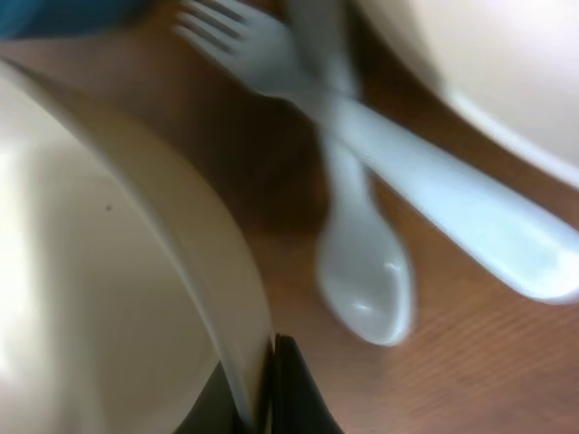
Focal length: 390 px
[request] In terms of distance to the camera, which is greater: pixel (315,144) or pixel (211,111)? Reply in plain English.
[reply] It's pixel (211,111).
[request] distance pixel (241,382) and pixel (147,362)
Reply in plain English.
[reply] Estimated: 9.0 cm.
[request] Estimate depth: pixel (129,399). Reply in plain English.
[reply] Pixel (129,399) sits about 14.4 cm away.
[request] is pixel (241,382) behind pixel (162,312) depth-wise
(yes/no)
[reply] No
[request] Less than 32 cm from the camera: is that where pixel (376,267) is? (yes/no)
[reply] Yes
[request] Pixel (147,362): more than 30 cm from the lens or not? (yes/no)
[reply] No
